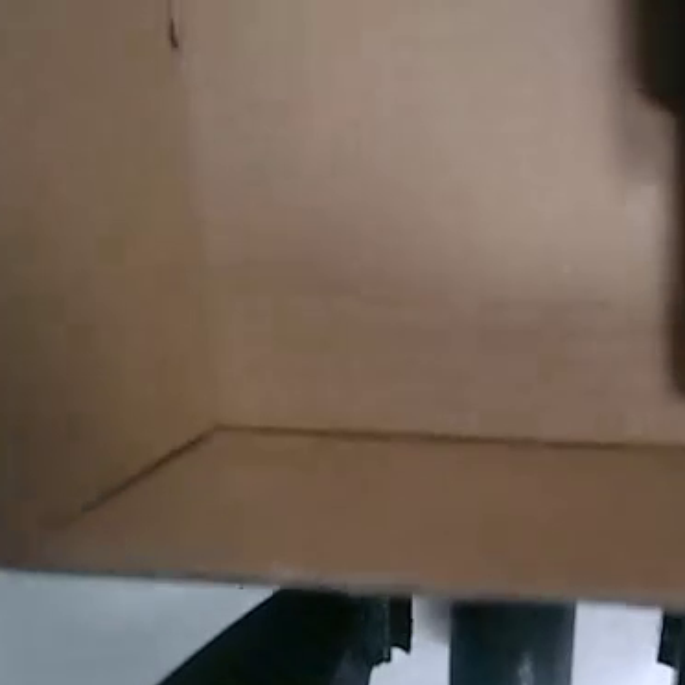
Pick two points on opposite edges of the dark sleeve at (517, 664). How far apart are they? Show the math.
Physical size: about 1.8 cm
Endpoints: (450, 664), (571, 664)
Size in pixels = 571 - 450 = 121 px
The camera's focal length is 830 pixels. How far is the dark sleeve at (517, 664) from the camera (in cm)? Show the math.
Distance from the camera = focal length * physical size / size in pixels = 830 * 1.8 / 121 = 12.3 cm
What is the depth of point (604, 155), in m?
0.112
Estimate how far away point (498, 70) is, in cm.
11.0
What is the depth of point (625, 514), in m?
0.100
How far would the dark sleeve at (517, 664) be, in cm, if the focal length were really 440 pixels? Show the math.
Distance from the camera = focal length * physical size / size in pixels = 440 * 1.8 / 121 = 6.5 cm
